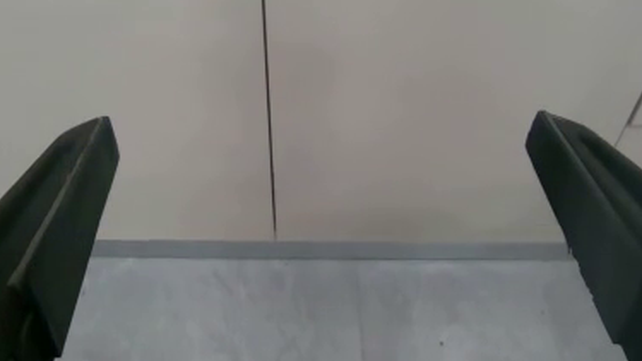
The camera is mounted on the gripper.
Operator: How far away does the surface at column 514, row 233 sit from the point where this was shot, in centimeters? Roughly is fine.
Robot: 78
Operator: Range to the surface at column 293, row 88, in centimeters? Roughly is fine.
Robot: 59
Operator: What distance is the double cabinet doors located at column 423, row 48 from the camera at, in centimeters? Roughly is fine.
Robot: 56
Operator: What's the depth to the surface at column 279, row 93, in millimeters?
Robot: 594
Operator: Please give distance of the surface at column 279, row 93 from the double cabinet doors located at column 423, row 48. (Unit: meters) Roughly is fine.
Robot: 0.15
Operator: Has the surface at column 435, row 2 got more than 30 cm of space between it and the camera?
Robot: yes
